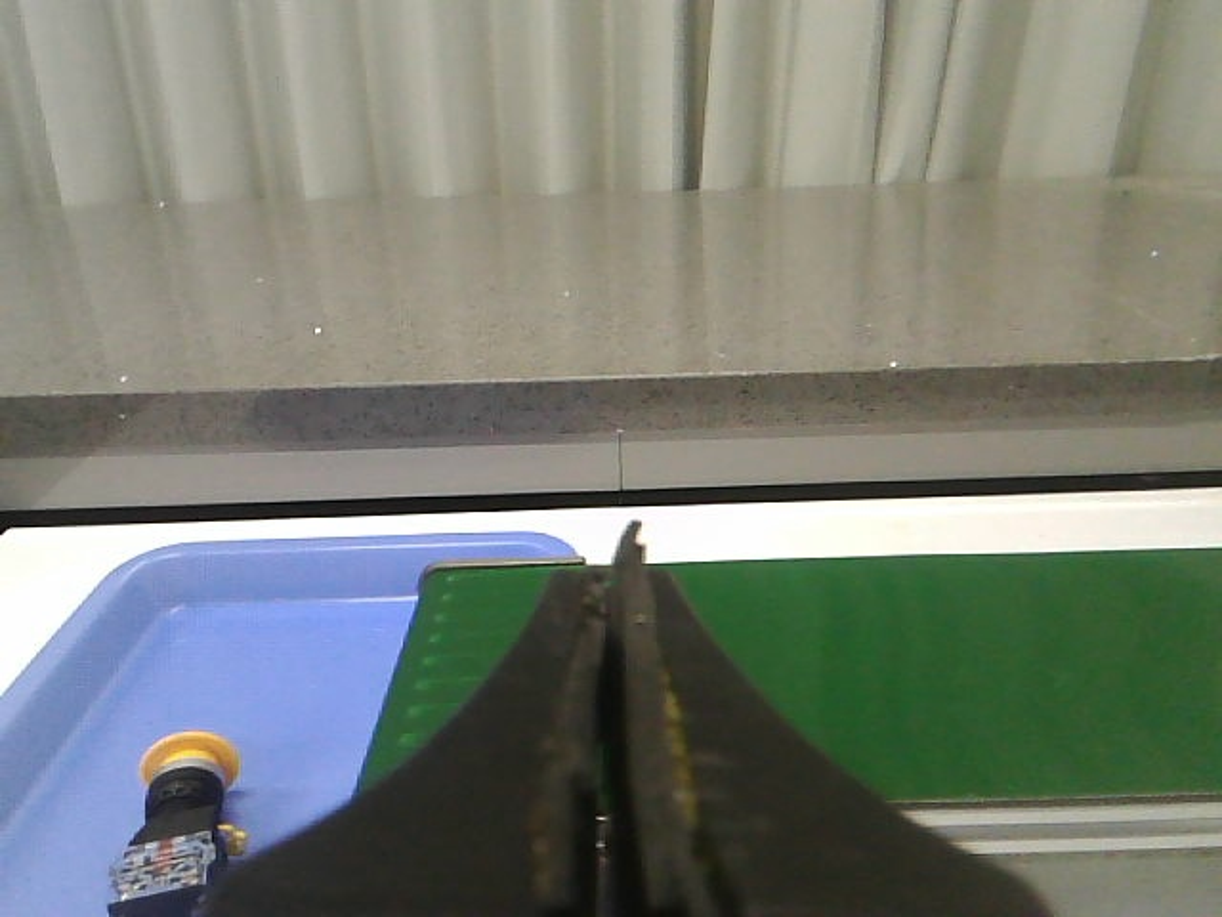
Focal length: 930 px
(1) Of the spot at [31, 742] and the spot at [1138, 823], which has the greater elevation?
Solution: The spot at [1138, 823] is higher.
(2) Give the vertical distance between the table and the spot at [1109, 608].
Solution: Its height is 4.8 centimetres.
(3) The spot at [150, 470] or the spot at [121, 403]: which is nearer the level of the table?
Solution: The spot at [150, 470] is lower.
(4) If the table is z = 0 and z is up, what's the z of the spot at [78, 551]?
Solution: It's 0.0 centimetres up.
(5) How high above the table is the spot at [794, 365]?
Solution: It's 9.4 centimetres up.
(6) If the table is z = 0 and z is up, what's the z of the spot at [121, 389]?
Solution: Its height is 9.6 centimetres.
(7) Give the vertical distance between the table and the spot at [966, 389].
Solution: Its height is 7.7 centimetres.
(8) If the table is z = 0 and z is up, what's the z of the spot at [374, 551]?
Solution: Its height is 2.2 centimetres.
